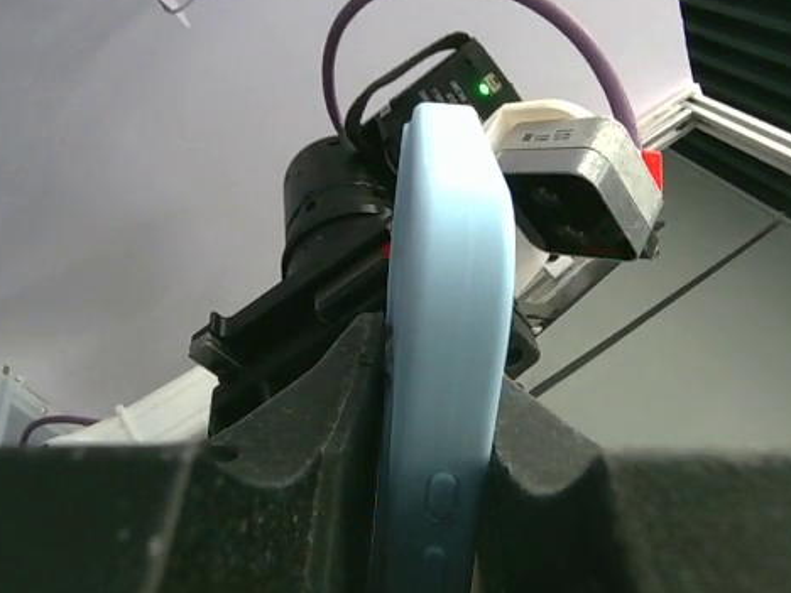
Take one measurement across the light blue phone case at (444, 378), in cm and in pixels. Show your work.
Real size ≈ 1.4 cm
Edges: (390, 375), (501, 382)
Apparent size = √((501 − 390)² + (382 − 375)²) = 111 px
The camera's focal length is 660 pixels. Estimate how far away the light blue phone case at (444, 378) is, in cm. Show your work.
Distance from the camera = focal length × real size / apparent size = 660 × 1.4 / 111 = 8.3 cm
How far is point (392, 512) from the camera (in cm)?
8.3
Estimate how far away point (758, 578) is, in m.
0.030
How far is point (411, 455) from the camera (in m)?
0.080
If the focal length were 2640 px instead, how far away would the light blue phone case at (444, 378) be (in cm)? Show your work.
Distance from the camera = focal length × real size / apparent size = 2640 × 1.4 / 111 = 33.3 cm
